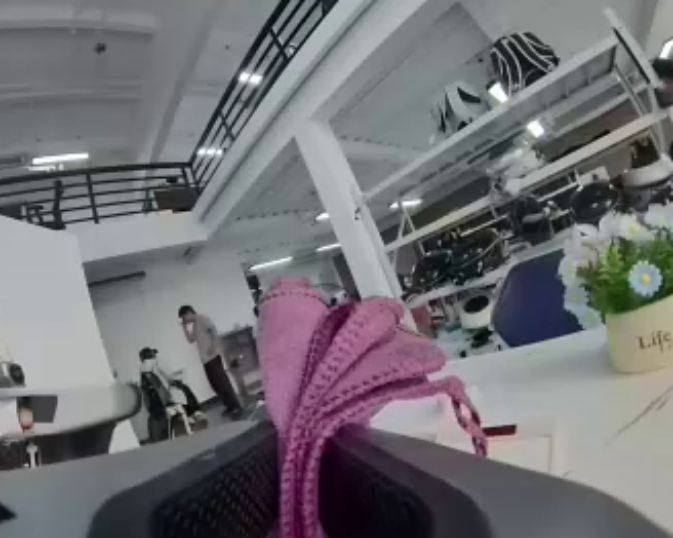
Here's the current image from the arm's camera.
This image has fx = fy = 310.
From the camera's viewpoint, the closer of the spot at (518, 72) and the cloth at (300, 497) is the cloth at (300, 497).
The z-distance from the camera to the spot at (405, 177) is 7.1ft.
Seen from the camera, the spot at (154, 300) lies at a depth of 14.4ft.
Of the spot at (208, 50) and the spot at (552, 58), the one nearer the lens is the spot at (552, 58).
The distance separating the spot at (518, 72) and the cloth at (300, 497) is roughly 6.6ft.
